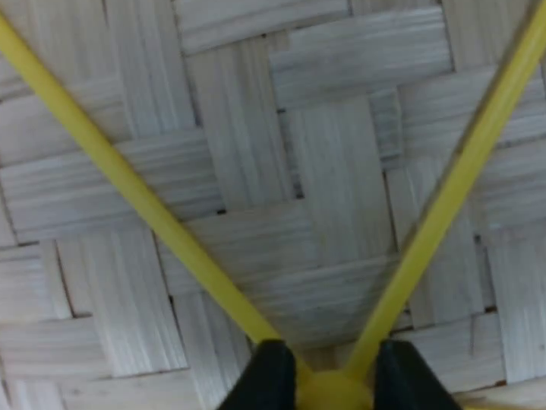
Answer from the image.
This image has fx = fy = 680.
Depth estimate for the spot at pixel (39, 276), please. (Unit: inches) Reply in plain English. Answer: The spot at pixel (39, 276) is at a depth of 6 inches.
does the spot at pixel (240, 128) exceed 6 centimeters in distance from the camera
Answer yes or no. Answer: yes
